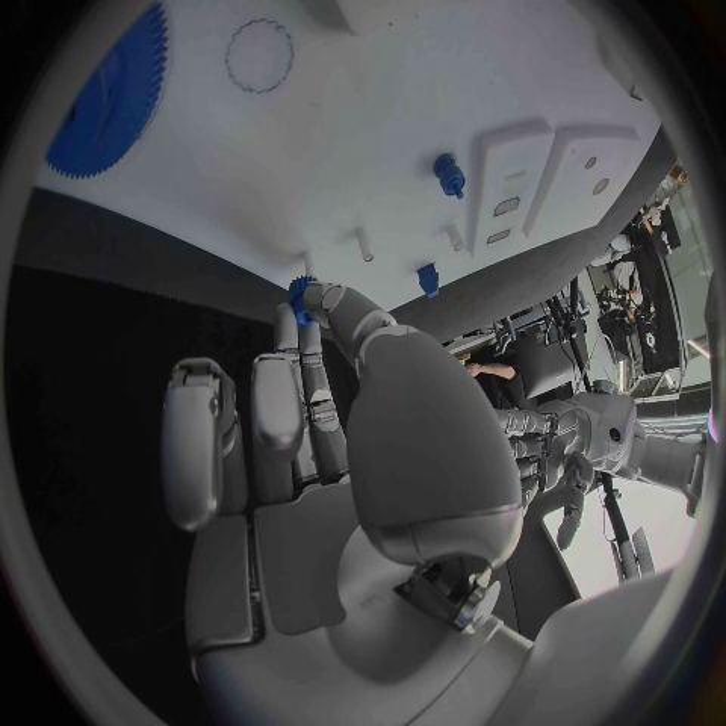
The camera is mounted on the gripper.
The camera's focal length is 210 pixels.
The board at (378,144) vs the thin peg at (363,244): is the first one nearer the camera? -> yes
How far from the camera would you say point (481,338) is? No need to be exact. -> approximately 1455 mm
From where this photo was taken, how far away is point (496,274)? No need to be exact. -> approximately 249 mm
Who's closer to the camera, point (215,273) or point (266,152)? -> point (266,152)
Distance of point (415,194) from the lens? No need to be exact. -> approximately 105 mm
